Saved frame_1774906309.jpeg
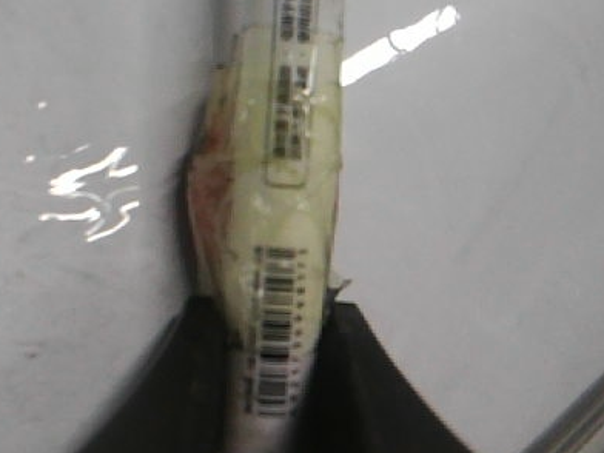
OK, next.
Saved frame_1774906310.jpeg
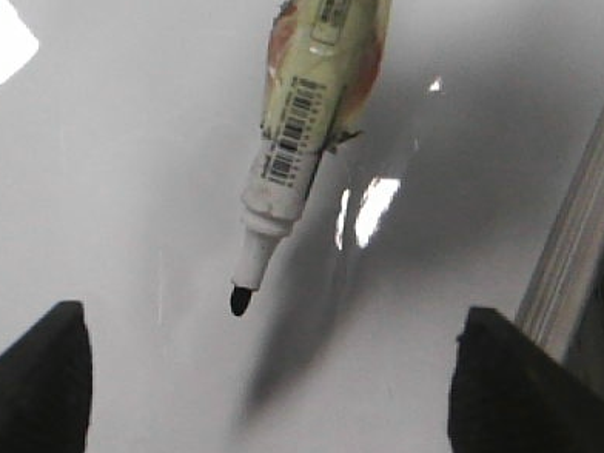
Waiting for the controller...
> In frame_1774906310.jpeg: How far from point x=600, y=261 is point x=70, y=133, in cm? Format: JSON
{"result_cm": 18.0}
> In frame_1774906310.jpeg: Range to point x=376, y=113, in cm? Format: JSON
{"result_cm": 26.3}
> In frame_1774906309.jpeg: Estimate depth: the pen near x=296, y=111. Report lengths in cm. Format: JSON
{"result_cm": 10.0}
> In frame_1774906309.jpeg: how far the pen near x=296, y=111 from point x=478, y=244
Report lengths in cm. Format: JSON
{"result_cm": 7.1}
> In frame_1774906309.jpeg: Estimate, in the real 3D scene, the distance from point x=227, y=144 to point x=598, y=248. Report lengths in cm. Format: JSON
{"result_cm": 10.9}
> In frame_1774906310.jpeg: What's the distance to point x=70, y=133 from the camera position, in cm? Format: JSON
{"result_cm": 21.7}
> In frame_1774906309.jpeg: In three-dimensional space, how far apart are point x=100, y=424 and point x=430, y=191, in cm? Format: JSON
{"result_cm": 7.4}
